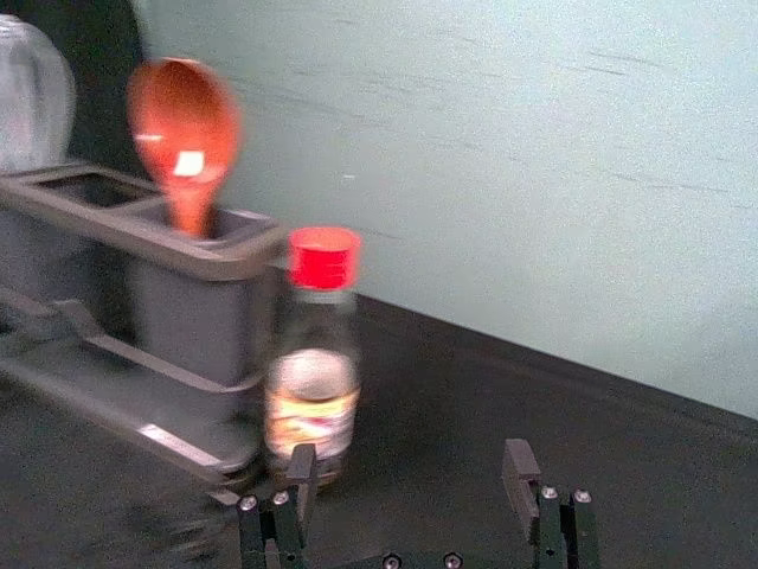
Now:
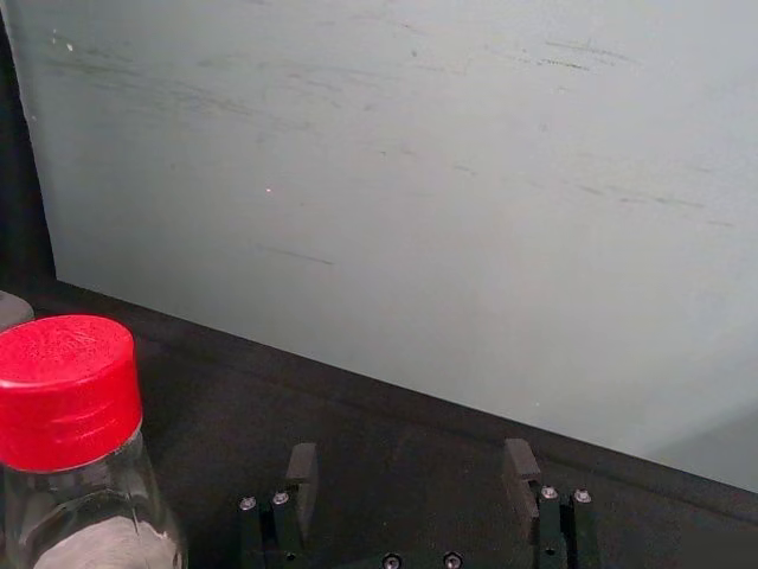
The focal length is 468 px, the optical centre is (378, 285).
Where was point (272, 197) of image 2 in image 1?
[352, 182]
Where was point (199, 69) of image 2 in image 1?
[297, 77]
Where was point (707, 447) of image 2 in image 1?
[730, 409]
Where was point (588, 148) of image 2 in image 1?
[623, 142]
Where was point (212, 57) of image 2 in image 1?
[308, 67]
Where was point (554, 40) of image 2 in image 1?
[596, 51]
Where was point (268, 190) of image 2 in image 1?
[349, 176]
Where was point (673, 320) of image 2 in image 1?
[698, 293]
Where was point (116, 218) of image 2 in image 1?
[221, 199]
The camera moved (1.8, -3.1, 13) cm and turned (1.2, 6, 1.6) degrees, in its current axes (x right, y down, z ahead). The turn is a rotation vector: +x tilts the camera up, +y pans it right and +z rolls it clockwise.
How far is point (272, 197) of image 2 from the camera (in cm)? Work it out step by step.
Match in image 1: (352, 182)
Lens distortion: small
Corrected for the turn = (352, 182) rotated by (-1.2, -6, -1.6) degrees = (300, 193)
Disparity in x = 300 - 272 = 28 px
Pixels from centre = 300 - 378 = -78 px
Depth = (focal length * move right - pixels from centre * move ahead) / disparity = (468 * 1.8 - (-78) * 13) / 28 = (842.4 - (-1014)) / 28 = 1856.4 / 28 = 66.3 cm
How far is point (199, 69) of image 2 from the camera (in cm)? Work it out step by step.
Match in image 1: (297, 77)
Lens distortion: small
Corrected for the turn = (297, 77) rotated by (-1.2, -6, -1.6) degrees = (241, 87)
Disparity in x = 241 - 199 = 42 px
Pixels from centre = 241 - 378 = -137 px
Depth = (focal length * move right - pixels from centre * move ahead) / disparity = (468 * 1.8 - (-137) * 13) / 42 = (842.4 - (-1781)) / 42 = 2623.4 / 42 = 62.5 cm
